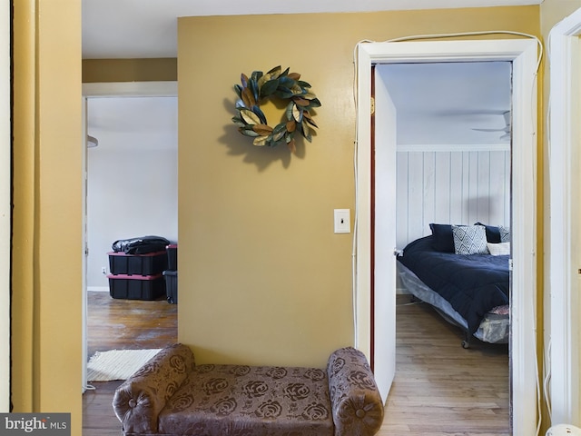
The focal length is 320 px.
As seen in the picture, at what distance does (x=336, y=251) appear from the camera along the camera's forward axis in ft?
5.85

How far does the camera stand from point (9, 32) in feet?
1.51

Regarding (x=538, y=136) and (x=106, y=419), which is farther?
(x=106, y=419)

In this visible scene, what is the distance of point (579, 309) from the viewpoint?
1.48m

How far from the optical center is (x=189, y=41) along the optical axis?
180 cm

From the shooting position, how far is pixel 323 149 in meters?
1.77

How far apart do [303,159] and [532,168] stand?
3.86 feet

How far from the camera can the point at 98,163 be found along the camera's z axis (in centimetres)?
527

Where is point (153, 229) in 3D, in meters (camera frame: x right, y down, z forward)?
(-2.22, 0.18, 5.28)

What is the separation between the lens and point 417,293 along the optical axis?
4.21m

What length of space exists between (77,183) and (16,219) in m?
0.12

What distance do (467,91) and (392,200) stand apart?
59.7 inches

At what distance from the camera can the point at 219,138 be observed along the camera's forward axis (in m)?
1.80

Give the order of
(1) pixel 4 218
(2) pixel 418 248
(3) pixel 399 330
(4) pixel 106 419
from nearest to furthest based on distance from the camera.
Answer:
(1) pixel 4 218 → (4) pixel 106 419 → (3) pixel 399 330 → (2) pixel 418 248

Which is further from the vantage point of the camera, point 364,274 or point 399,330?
point 399,330

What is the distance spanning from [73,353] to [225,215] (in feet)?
4.17

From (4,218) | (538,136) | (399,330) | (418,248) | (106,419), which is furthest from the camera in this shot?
(418,248)

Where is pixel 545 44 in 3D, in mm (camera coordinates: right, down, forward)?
(1299, -882, 1656)

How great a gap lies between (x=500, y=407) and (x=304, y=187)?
6.27 feet

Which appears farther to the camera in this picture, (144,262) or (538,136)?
(144,262)

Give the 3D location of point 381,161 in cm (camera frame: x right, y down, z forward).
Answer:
(55, -34, 197)

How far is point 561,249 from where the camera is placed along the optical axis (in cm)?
152

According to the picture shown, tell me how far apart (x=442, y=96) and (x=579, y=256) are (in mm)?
2060
